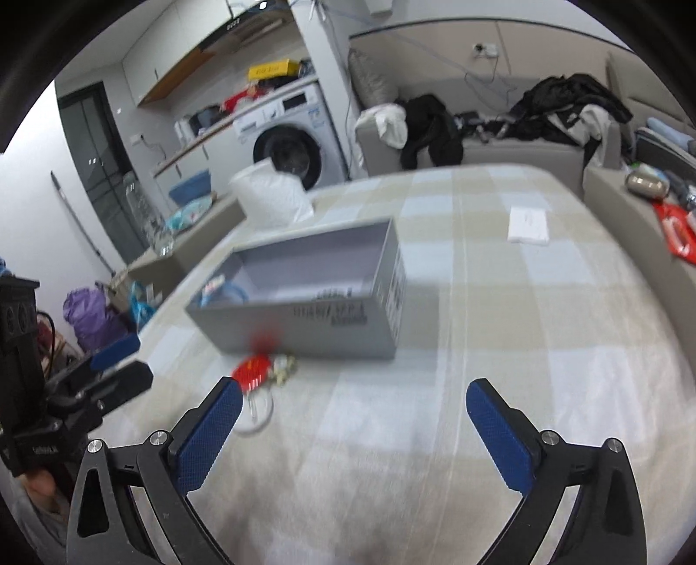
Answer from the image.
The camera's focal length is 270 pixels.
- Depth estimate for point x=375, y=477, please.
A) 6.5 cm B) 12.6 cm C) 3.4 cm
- B) 12.6 cm
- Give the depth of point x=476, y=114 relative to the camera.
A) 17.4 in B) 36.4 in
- B) 36.4 in
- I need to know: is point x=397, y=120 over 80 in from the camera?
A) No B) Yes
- A) No
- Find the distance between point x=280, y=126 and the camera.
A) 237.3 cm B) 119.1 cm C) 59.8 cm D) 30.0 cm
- B) 119.1 cm
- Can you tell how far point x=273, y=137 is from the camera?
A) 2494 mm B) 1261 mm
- B) 1261 mm
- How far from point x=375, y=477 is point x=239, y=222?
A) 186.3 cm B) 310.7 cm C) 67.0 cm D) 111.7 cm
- C) 67.0 cm
